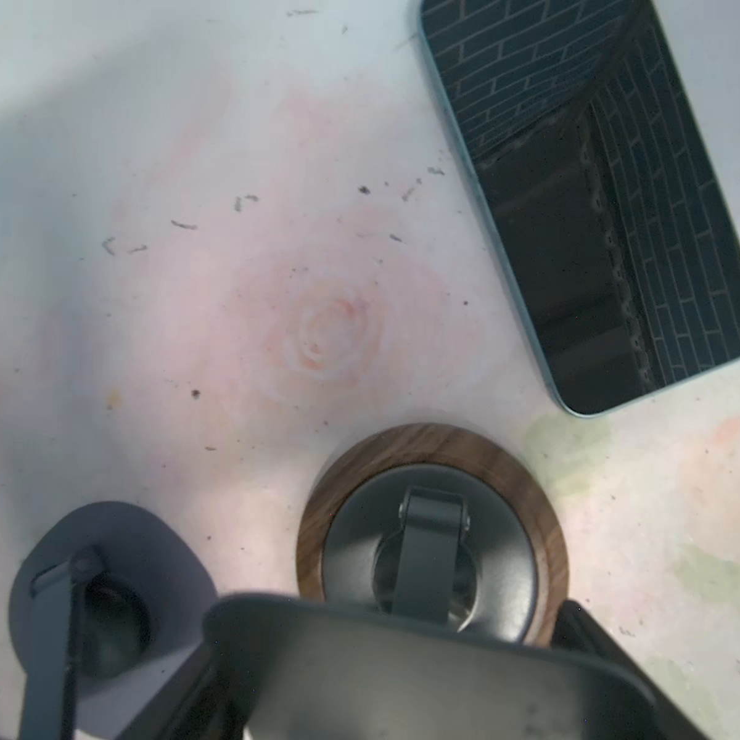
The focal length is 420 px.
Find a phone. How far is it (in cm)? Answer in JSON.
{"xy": [562, 96], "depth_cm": 13.9}
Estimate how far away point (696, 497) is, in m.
0.146
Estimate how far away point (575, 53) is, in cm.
13.8
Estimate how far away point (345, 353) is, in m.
0.154
